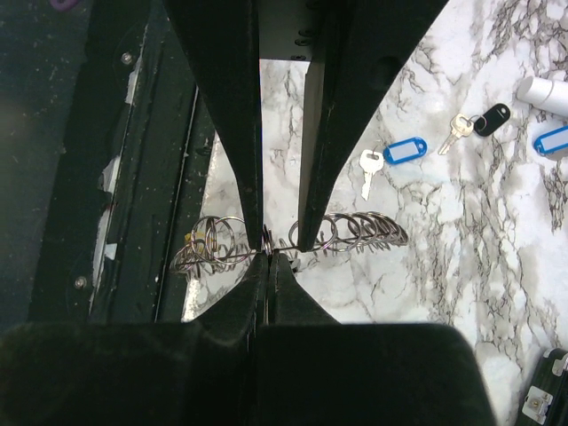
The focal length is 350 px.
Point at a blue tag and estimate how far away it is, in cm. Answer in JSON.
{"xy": [403, 151], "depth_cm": 37.1}
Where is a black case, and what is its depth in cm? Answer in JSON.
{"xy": [545, 403], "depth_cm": 32.0}
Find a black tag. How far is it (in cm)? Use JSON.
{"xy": [493, 119], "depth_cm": 37.8}
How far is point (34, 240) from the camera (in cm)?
35.0
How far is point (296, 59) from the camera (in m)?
0.14
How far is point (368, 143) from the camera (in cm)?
37.5
